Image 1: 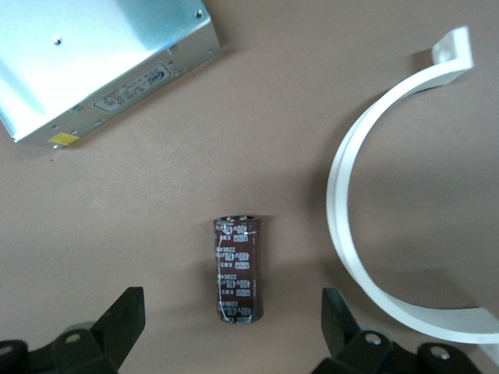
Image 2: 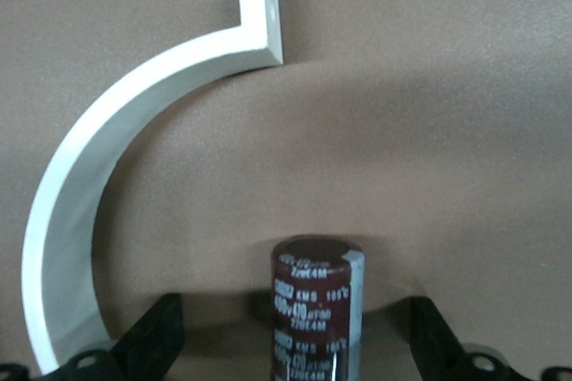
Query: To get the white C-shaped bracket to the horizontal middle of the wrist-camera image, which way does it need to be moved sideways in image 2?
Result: Right.
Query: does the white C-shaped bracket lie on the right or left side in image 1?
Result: Right.
